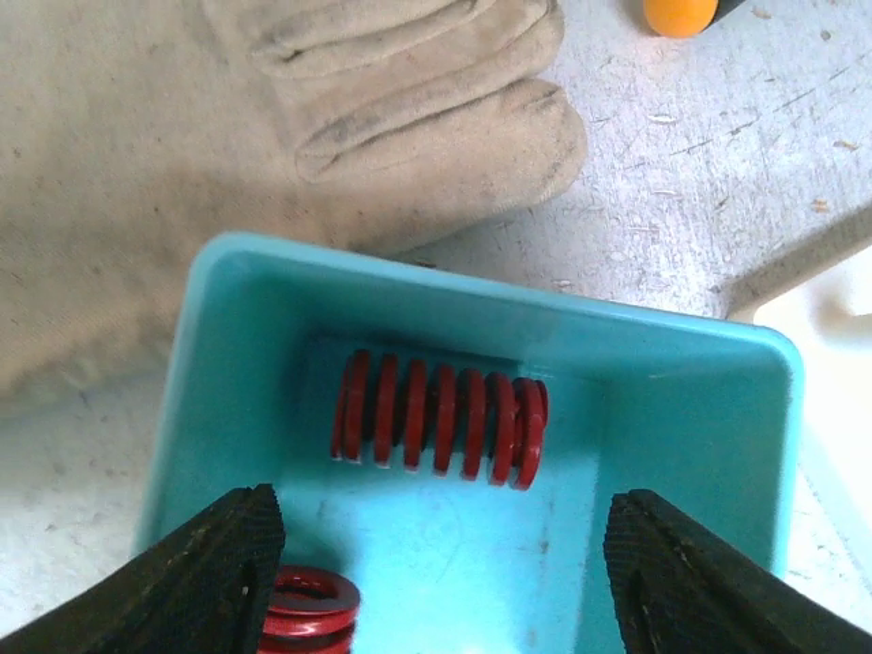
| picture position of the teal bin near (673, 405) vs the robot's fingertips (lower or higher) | Higher |
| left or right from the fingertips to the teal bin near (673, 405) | Right |
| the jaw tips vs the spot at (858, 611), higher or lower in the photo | Higher |
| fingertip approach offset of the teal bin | 3.3 cm |
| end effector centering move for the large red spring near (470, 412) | 0.5 cm to the right, 0.1 cm up |
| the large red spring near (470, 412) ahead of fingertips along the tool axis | 3.4 cm |
